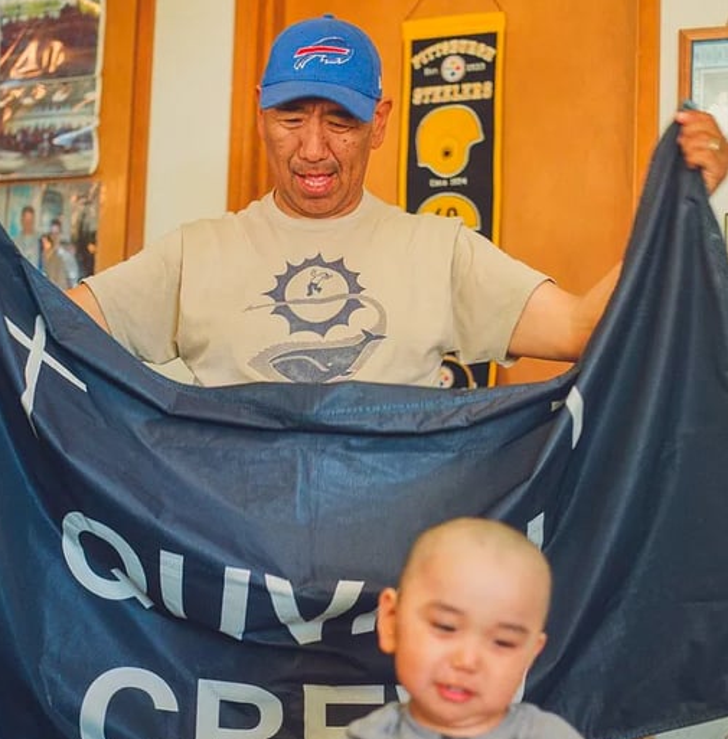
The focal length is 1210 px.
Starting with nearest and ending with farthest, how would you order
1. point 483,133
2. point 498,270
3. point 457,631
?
1. point 457,631
2. point 498,270
3. point 483,133

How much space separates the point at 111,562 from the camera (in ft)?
5.21

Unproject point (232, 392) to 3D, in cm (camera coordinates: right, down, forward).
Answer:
(-18, 3, 165)

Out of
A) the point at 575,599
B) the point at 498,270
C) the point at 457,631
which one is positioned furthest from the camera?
the point at 498,270

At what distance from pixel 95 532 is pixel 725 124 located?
4.97 feet

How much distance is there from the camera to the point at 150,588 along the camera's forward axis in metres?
1.57

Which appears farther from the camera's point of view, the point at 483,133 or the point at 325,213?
the point at 483,133

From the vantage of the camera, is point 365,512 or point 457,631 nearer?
point 457,631

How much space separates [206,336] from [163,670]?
0.52m

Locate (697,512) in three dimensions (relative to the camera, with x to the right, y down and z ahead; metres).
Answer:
(0.43, 0.18, 1.54)

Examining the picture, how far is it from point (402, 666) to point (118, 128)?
1996 mm

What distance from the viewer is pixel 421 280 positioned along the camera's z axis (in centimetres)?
185

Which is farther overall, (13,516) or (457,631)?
(13,516)

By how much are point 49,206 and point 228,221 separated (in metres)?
1.08

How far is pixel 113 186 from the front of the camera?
2.83m

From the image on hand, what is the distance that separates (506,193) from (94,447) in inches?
52.1

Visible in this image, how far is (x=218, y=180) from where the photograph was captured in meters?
2.74

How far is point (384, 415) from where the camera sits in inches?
63.3

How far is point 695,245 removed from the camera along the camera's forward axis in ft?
5.30

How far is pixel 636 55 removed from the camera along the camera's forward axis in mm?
2514

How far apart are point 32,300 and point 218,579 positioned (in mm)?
456

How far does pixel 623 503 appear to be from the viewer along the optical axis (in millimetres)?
1521

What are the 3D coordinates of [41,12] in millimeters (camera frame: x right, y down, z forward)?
(-788, -872, 2978)
